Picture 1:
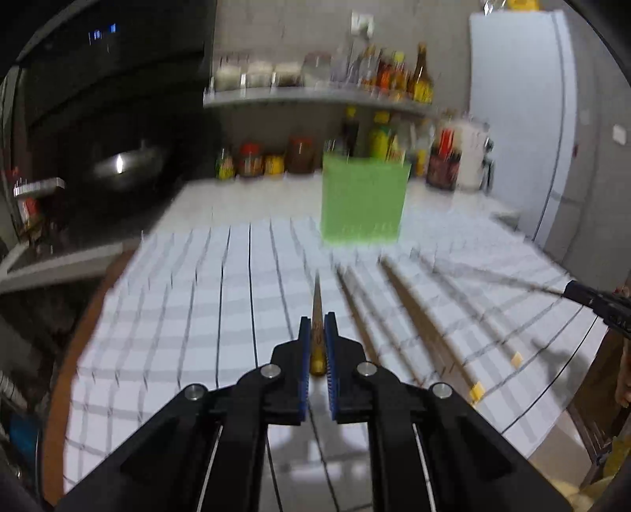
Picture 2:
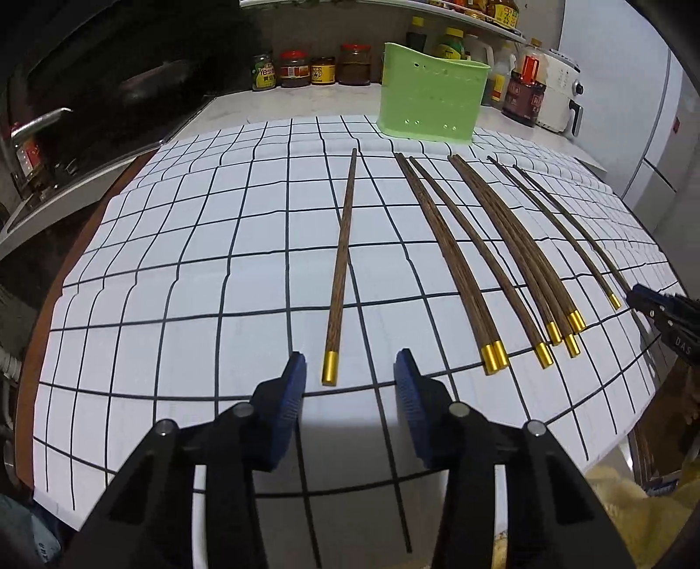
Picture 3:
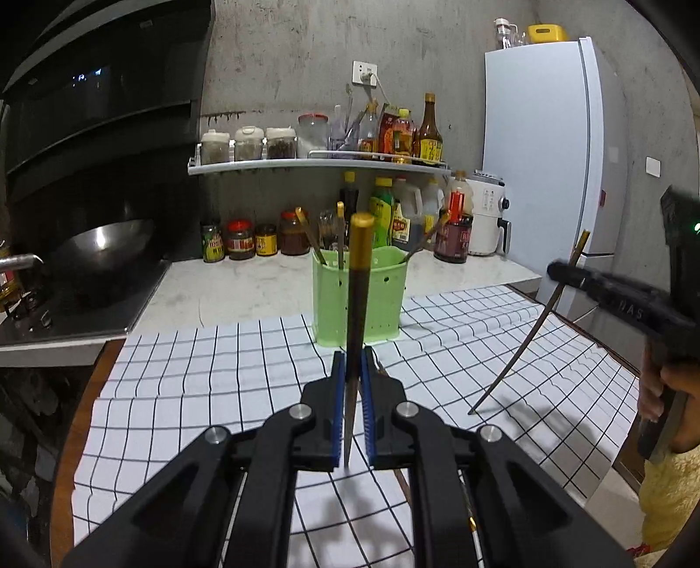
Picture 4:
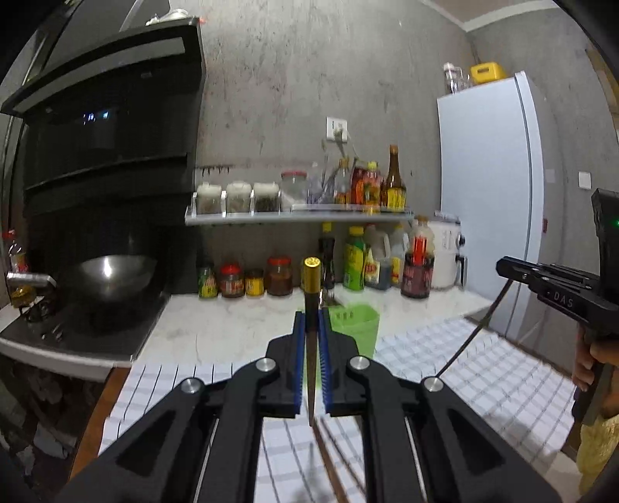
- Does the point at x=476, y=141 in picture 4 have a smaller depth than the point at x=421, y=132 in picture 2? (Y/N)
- N
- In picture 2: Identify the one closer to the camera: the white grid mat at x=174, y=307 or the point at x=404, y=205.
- the white grid mat at x=174, y=307
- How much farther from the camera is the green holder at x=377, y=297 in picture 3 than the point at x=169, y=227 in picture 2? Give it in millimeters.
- 210 mm
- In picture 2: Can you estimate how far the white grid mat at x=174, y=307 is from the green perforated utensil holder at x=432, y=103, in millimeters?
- ~364 mm
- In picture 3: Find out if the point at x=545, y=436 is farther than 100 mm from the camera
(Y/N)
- Y
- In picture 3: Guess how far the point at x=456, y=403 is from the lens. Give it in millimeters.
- ~307 mm
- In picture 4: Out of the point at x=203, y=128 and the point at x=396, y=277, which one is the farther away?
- the point at x=396, y=277
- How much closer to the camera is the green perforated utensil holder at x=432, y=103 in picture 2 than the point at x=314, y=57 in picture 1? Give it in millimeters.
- 258 mm
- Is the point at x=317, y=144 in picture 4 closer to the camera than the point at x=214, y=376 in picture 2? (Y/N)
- N
